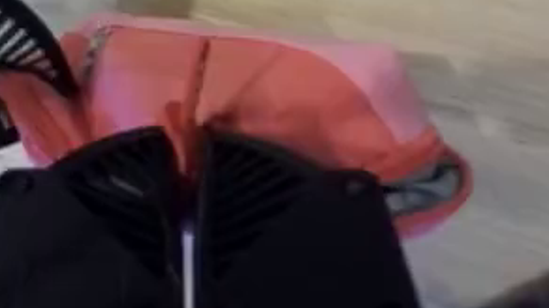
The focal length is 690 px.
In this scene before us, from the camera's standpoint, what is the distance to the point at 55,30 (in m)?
0.393

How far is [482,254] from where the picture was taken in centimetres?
35.2

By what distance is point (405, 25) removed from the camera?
35.1cm

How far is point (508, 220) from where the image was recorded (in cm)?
34.9

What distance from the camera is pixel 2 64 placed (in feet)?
0.956

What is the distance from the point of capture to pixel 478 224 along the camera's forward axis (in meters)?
0.352

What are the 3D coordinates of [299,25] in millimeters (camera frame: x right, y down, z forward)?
(13, -68, 363)

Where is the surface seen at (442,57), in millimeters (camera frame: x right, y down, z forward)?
(81, -48, 348)

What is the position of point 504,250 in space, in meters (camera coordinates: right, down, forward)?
(0.107, 0.045, 0.350)

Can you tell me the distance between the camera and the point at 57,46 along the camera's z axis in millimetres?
301

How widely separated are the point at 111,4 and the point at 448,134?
196 millimetres

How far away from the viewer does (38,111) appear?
0.299m

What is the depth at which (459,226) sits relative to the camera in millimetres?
354
